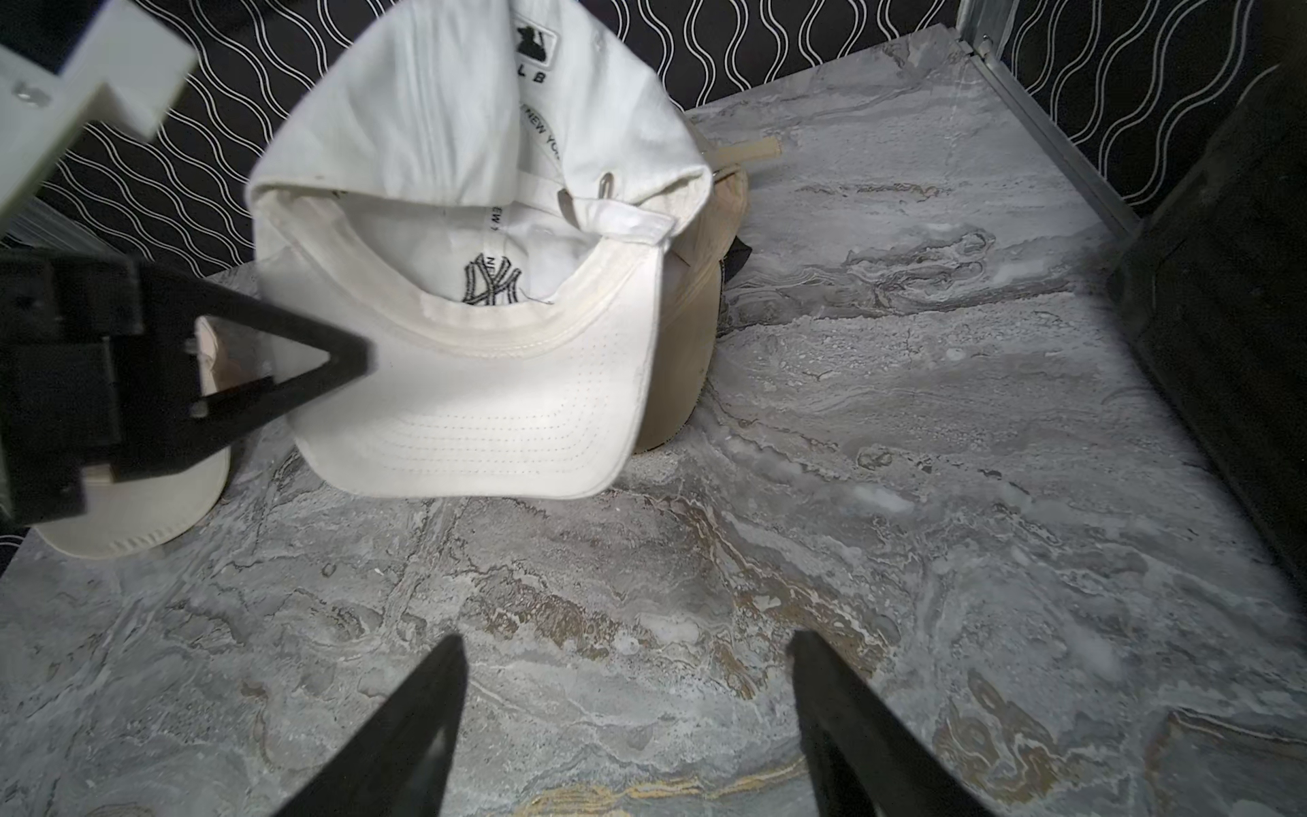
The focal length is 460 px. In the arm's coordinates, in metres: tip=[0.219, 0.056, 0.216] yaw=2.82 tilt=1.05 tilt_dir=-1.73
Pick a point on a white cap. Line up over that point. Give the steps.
White cap: pixel (478, 185)
Going straight down, the gripper lands at: (734, 694)
Error right in the image ≈ -0.095 m
Error up in the image ≈ 0.214 m
Image right, in the arm's axes = (cos(yaw), sin(yaw)) = (cos(2.82), sin(2.82)) = (-0.949, 0.316)
Image up, in the arm's axes = (-sin(yaw), cos(yaw)) = (-0.316, -0.949)
Move = error right × image right + error up × image up = -0.095 × (-0.949, 0.316) + 0.214 × (-0.316, -0.949) = (0.023, -0.233) m
Target = tip + move = (0.219, 0.056) + (0.023, -0.233) = (0.242, -0.177) m
Distance to move = √(0.023² + (-0.233)²) = 0.234 m
Lined up before moving (within 0.02 m)? 0.234 ≥ 0.02, so no
